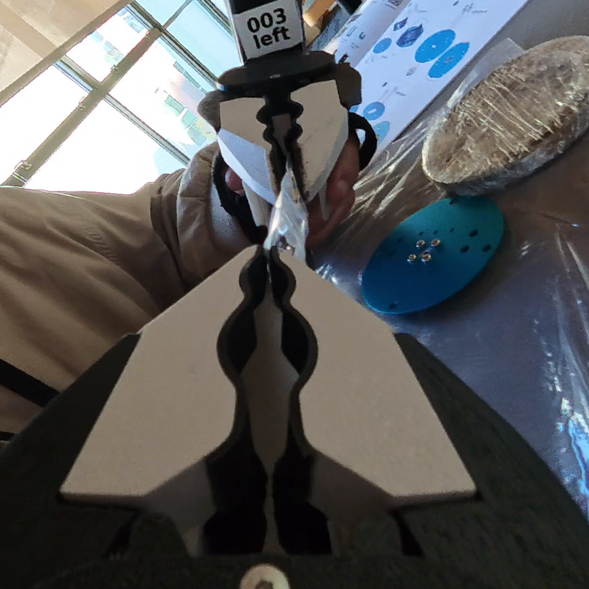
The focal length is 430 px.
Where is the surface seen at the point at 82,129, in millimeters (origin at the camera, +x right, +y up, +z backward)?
(-1248, 960, -2450)

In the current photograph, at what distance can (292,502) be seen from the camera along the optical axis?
20.8 cm

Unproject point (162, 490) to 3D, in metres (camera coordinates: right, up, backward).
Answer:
(-0.020, -0.030, -0.063)

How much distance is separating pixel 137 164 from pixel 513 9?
2.69 meters

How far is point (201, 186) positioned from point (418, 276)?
0.753ft

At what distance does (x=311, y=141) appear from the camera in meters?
0.19

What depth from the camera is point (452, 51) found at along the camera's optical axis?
0.35 metres

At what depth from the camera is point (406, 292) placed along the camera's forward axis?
0.736 ft

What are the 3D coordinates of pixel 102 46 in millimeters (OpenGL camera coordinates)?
(-1329, 1700, -2894)

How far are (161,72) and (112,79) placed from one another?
59.8cm

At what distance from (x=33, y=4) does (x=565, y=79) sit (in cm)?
294.7

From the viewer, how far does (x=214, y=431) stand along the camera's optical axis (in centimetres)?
7.3

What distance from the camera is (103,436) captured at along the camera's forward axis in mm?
71

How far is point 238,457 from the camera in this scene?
0.07 meters

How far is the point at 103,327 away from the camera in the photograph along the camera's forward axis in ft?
1.27

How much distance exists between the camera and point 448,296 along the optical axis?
0.20 meters
